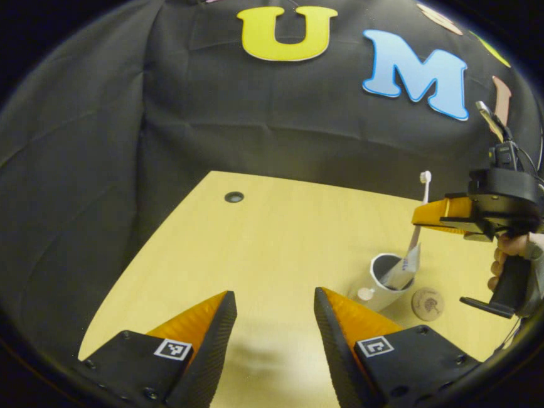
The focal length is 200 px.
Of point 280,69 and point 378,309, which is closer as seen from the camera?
point 378,309

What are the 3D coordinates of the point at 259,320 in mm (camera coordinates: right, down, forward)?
(-20, 224, 284)

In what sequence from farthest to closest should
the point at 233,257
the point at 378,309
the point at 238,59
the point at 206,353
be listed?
the point at 238,59 > the point at 233,257 > the point at 378,309 > the point at 206,353

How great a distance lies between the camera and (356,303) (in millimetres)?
110

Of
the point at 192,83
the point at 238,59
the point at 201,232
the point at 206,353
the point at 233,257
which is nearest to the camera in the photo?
the point at 206,353

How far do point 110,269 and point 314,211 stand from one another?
926mm

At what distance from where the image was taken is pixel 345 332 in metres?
0.08

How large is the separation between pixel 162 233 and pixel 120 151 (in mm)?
531

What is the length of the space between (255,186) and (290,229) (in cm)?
25.7

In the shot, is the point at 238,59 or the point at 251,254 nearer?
the point at 251,254

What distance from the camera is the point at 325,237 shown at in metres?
0.48

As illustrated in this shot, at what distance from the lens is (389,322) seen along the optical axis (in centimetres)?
7.9

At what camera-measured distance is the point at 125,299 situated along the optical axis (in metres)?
0.27

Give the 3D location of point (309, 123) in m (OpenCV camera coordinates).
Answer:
(0.131, -0.315, 0.632)

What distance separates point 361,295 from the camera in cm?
24.3

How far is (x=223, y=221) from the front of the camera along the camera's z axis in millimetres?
513

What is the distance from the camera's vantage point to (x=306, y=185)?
2.335 feet

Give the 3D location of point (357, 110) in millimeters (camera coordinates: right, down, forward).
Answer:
(293, -363, 563)

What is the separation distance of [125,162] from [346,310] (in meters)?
0.95

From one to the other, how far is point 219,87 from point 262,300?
77.5 cm

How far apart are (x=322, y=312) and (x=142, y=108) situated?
3.410ft

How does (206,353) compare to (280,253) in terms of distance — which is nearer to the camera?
(206,353)

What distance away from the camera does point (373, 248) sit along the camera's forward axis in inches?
17.50
